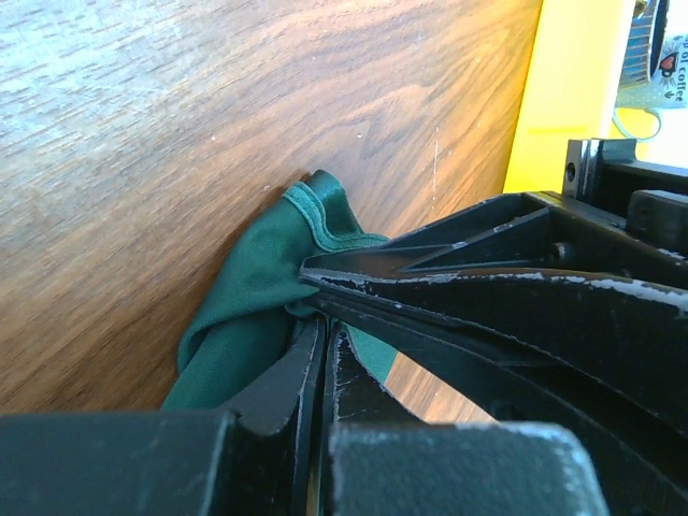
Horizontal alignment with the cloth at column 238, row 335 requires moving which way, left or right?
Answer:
Left
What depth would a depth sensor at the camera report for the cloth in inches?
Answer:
5.4 inches
